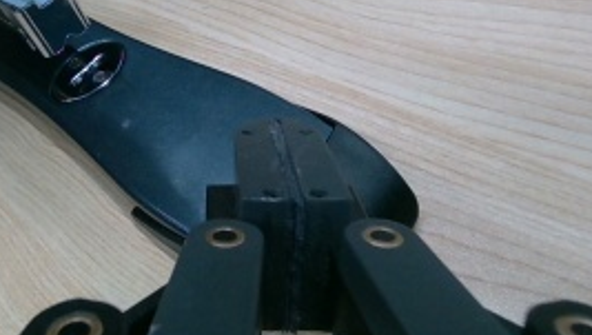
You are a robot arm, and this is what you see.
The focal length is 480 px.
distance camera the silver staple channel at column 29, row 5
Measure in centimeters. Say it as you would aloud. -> thirteen centimetres
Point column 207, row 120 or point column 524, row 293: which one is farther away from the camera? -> point column 207, row 120
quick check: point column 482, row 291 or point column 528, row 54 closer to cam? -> point column 482, row 291
